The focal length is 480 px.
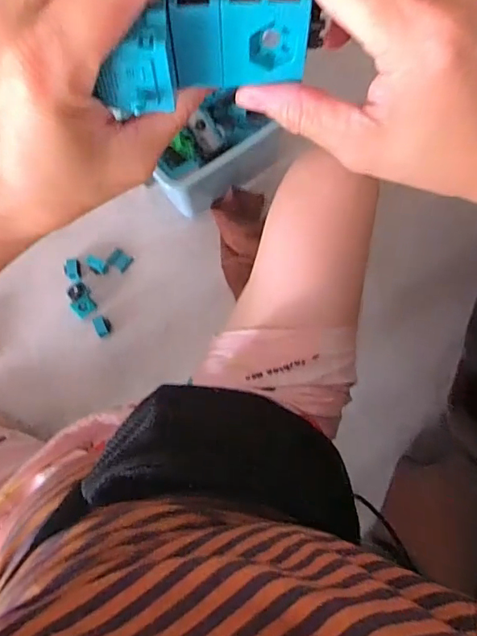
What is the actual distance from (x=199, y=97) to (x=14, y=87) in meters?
0.077

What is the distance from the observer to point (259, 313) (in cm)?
48.7

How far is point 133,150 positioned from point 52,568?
11.47 inches

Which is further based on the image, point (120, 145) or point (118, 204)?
point (118, 204)

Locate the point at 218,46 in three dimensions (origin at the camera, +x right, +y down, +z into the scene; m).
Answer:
(-0.007, -0.100, 0.177)

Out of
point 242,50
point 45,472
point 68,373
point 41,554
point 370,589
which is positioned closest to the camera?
point 242,50

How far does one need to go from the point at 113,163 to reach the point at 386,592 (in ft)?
0.759

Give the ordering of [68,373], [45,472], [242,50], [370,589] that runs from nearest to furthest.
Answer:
[242,50] → [370,589] → [45,472] → [68,373]

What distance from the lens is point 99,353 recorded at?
83.0 centimetres

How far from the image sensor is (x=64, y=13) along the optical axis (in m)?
0.145

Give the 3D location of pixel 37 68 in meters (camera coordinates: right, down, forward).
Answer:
(-0.062, -0.077, 0.147)

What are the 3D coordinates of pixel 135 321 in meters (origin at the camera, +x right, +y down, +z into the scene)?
(-0.183, 0.006, 0.854)

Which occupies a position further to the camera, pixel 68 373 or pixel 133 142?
pixel 68 373

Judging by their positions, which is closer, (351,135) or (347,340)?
(351,135)

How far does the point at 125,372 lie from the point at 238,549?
563 mm

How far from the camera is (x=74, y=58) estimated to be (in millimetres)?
149

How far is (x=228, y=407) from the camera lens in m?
0.452

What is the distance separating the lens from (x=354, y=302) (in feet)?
1.563

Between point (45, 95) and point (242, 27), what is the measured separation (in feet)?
0.240

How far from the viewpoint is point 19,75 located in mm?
149

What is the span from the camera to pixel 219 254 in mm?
874

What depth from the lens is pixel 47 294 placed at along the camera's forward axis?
849mm

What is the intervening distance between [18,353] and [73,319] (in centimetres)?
11.0
